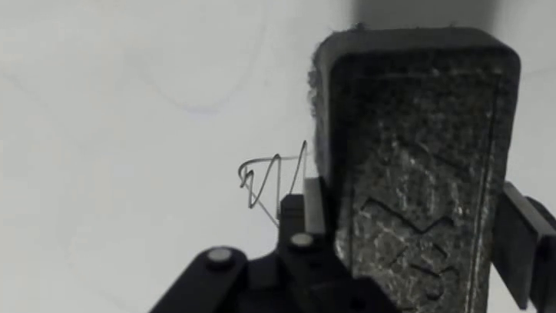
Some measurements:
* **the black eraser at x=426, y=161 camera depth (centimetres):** 14.8
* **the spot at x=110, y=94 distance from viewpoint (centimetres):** 25.8
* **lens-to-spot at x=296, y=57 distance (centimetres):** 24.1
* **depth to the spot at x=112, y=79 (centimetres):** 25.7
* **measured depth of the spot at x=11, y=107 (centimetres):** 26.8
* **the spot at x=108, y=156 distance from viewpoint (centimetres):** 26.3
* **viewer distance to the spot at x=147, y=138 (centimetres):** 25.9
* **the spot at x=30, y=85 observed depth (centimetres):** 26.4
